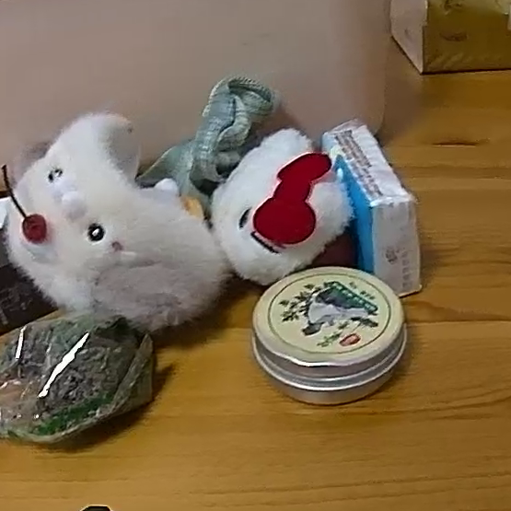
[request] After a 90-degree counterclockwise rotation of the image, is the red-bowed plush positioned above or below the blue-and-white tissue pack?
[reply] Below
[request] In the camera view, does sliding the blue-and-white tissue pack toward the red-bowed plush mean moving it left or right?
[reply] Left
